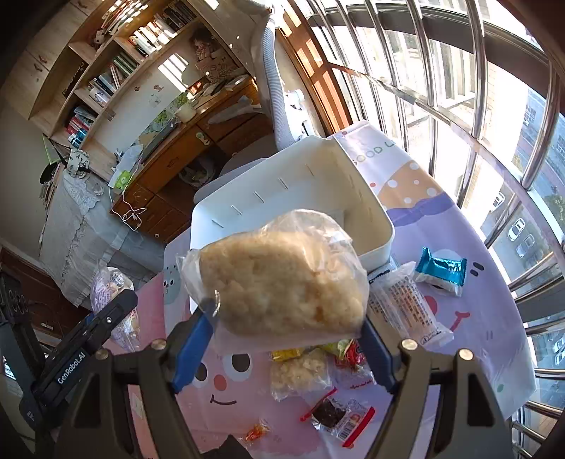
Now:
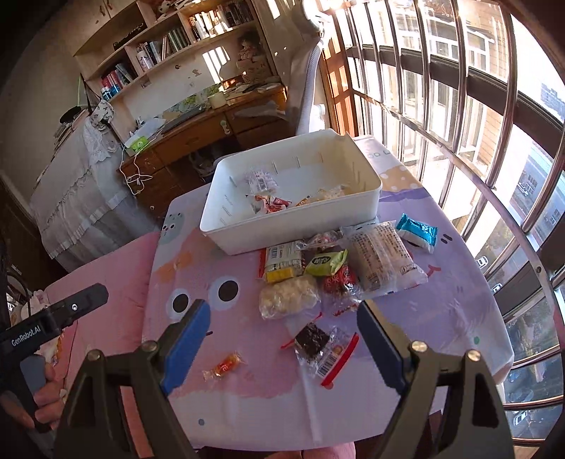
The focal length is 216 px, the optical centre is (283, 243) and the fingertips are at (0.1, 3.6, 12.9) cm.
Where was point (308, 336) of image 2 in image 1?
[324, 413]
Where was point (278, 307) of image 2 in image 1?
[289, 388]
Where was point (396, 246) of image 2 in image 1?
[416, 313]
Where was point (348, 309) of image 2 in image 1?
[362, 385]
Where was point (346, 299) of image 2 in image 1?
[360, 376]
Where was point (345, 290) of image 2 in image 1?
[358, 368]
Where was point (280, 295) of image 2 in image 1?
[288, 379]
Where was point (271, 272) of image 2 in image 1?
[276, 351]
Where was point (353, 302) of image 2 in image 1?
[367, 378]
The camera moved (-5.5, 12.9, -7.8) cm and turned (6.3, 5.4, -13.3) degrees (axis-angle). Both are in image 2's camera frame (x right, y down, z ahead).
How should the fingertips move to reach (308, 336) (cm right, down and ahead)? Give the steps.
Same point in image 1: (324, 413)
Lens distortion: too large to triangulate
Depth ≈ 27.6 cm
Right of the camera ≈ 3.4 cm
Down from the camera ≈ 12.9 cm
Offset = (right, down, depth) − fingertips = (3.4, 12.9, 27.6) − (0.1, 3.6, 12.9) = (3.3, 9.3, 14.7) cm
Between the fingers? no
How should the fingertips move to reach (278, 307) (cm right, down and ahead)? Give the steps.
Same point in image 1: (289, 388)
Lens distortion: too large to triangulate
Depth ≈ 29.2 cm
Right of the camera ≈ -0.7 cm
Down from the camera ≈ 8.9 cm
Offset = (right, down, depth) − fingertips = (-0.7, 8.9, 29.2) − (0.1, 3.6, 12.9) = (-0.8, 5.3, 16.3) cm
Between the fingers? no
